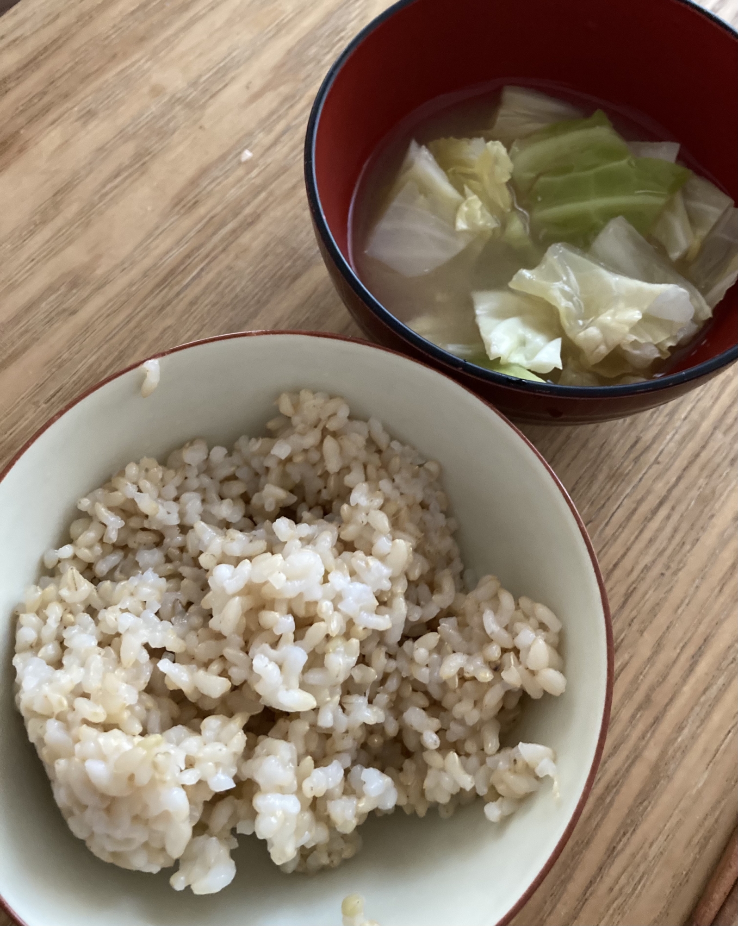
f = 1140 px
farther from camera (the green cabbage piece located at (608, 307) vs the cooked rice mound): The green cabbage piece
width of the cooked rice mound: 97 mm
straight-line distance the cooked rice mound located at (275, 653) to the green cabbage piece located at (608, 307): 103 mm
